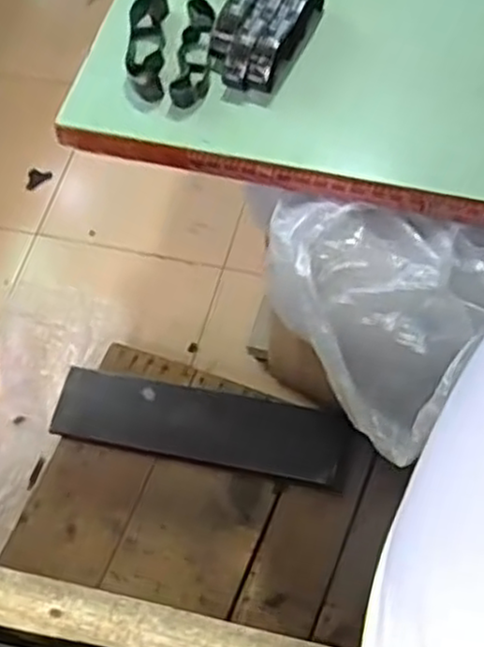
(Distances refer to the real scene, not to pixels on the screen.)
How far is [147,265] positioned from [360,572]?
942mm

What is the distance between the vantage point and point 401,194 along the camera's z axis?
97.1 centimetres

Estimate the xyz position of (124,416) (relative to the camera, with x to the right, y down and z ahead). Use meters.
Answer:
(-0.244, 0.196, 1.543)

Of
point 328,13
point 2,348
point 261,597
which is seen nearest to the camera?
point 328,13

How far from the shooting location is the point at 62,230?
6.388 ft

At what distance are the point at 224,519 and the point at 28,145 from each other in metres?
1.227

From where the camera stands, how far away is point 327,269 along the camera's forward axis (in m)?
1.005

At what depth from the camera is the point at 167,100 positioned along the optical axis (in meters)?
1.068

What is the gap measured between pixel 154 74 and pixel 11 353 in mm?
925

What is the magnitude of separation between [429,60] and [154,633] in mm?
1140

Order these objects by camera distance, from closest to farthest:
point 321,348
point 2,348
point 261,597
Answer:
point 321,348
point 261,597
point 2,348

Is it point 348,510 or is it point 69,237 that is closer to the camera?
point 348,510

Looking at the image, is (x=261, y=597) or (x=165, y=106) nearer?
(x=165, y=106)

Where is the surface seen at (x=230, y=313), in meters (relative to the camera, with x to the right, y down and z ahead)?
(-0.027, -0.023, 1.879)

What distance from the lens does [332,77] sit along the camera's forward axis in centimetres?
129.7

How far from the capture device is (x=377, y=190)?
0.978 meters

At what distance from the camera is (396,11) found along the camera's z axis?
48.58 inches

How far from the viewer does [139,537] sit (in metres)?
1.400

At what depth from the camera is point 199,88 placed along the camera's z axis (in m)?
1.060

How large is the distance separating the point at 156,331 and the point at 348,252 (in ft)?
3.178

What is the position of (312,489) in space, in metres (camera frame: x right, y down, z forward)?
(0.138, 0.327, 1.416)

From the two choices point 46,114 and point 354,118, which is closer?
point 354,118

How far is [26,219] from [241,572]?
1102mm
